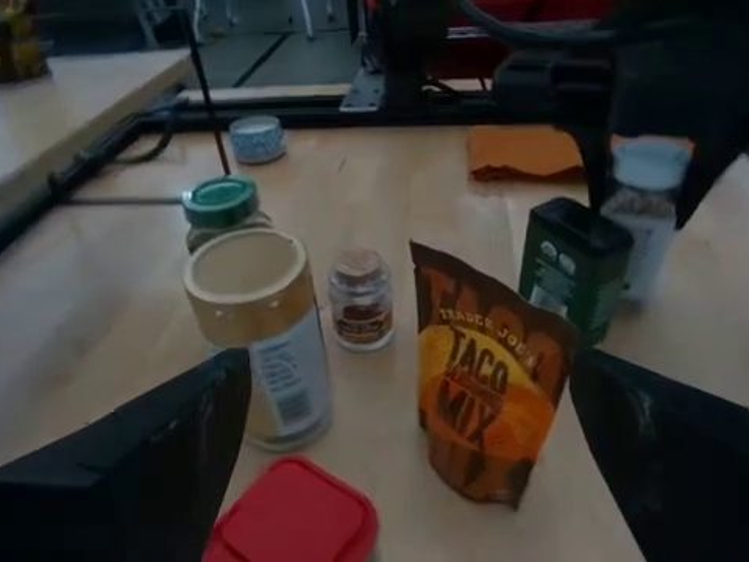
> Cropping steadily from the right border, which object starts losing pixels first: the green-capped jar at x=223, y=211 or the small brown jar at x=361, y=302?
The small brown jar.
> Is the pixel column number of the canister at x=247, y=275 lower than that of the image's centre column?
Yes.
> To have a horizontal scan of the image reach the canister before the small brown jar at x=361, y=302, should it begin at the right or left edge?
Left.
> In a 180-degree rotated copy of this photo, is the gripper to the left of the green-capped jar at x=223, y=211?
Yes.
